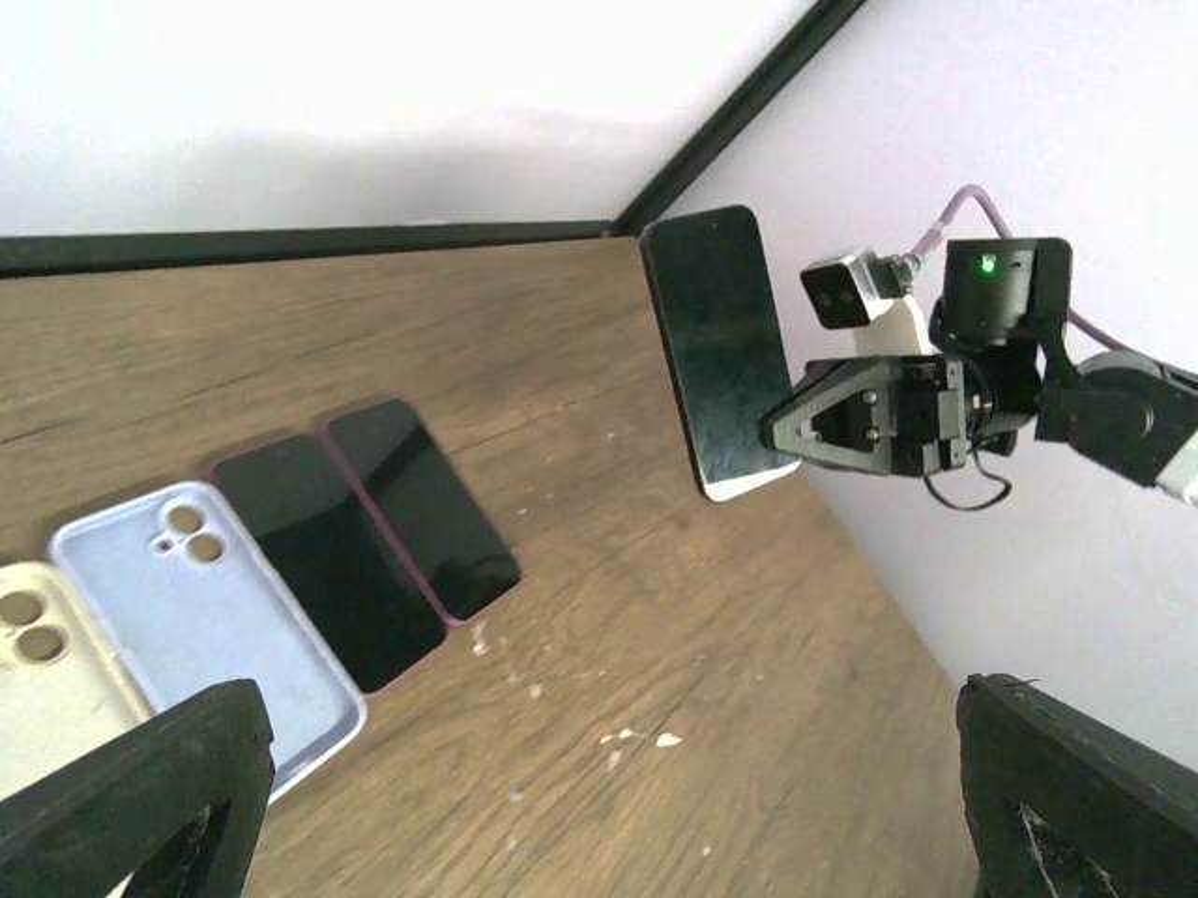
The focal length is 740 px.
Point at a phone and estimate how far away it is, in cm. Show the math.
Location: (704, 257)
Opposite edges: (693, 213), (757, 486)
Span in pixels = √((757 − 693)² + (486 − 213)²) = 280 px
Real span ≈ 14.5 cm
Distance = focal length × real span / span in pixels = 740 × 14.5 / 280 = 38.3 cm
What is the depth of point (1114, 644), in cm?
75.2
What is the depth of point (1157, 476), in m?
0.397
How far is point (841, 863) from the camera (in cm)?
53.2
